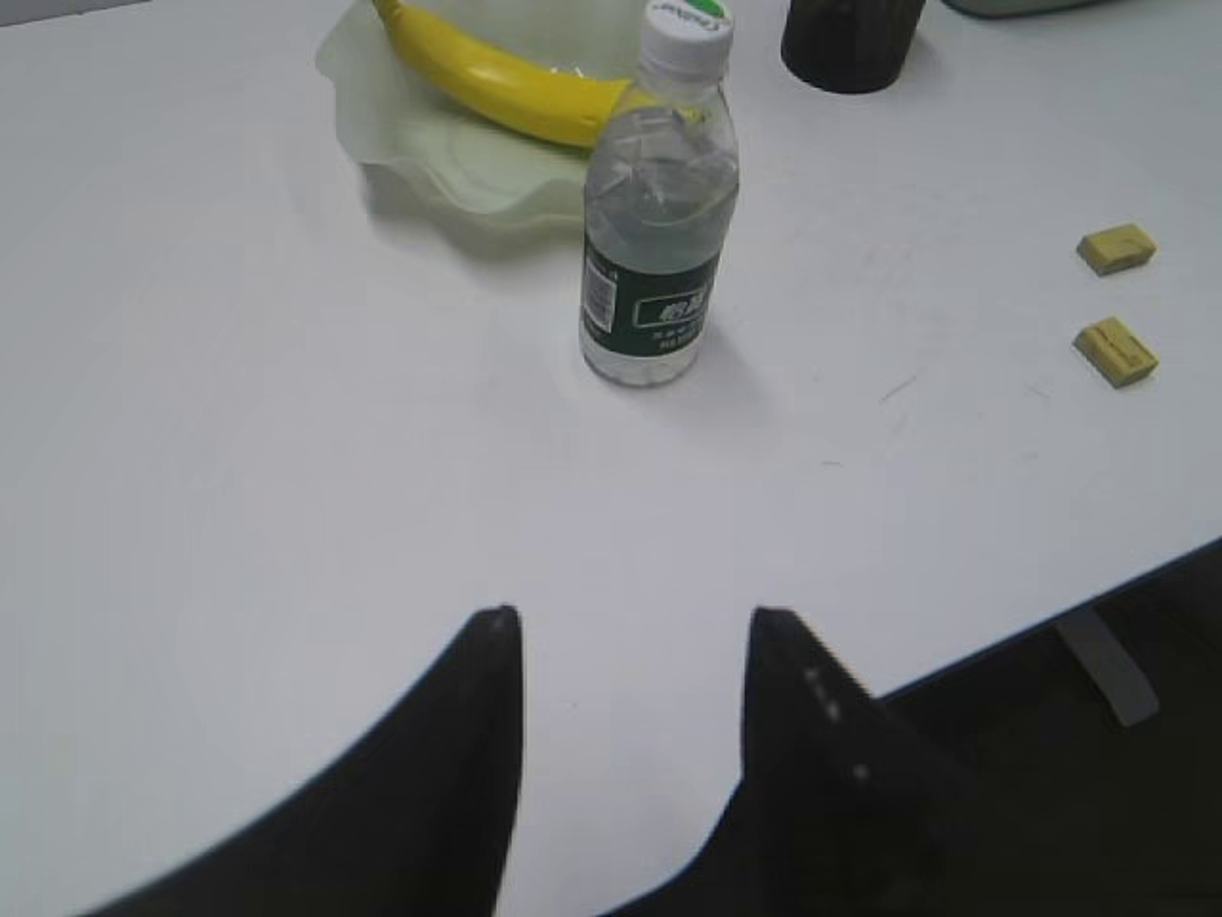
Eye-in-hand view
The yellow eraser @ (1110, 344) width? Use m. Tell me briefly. Measured across, the yellow eraser @ (1110, 344) comes to 0.032 metres.
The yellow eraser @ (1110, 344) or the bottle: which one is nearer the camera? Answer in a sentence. Looking at the yellow eraser @ (1110, 344) and the bottle, what sits nearer the lens is the bottle.
